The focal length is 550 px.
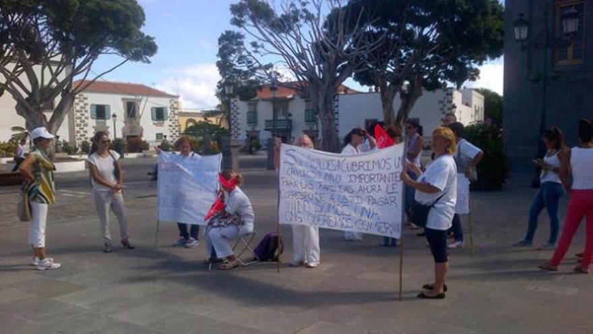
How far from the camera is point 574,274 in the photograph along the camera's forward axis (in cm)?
620

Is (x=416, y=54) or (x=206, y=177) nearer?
(x=206, y=177)

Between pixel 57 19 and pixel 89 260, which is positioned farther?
pixel 57 19

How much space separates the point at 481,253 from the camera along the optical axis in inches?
290

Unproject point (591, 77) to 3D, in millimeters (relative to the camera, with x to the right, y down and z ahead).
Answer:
(10622, -3197, 19891)

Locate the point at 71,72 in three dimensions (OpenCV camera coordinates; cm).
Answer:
(-1220, -512, 3005)

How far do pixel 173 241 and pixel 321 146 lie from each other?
80.1 ft

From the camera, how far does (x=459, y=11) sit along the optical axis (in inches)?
1108

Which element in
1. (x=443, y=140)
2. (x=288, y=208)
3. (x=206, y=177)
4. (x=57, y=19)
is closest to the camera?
(x=443, y=140)

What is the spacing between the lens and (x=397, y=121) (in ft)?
119

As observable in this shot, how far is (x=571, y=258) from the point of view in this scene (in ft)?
22.9

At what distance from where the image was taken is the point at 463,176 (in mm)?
7539

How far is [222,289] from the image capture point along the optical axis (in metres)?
6.07

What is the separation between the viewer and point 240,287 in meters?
6.12

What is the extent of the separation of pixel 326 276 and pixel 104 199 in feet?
11.5

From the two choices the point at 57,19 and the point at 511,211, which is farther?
the point at 57,19

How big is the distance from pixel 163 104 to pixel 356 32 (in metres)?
41.2

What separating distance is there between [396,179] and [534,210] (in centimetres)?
291

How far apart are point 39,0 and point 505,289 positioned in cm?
2521

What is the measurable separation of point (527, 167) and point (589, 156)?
55.7 ft

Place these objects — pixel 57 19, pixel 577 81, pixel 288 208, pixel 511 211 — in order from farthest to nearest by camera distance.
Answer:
pixel 57 19
pixel 577 81
pixel 511 211
pixel 288 208

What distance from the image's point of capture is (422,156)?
3334 cm

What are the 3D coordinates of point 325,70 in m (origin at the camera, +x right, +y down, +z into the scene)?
(1.46, -4.92, 28.27)
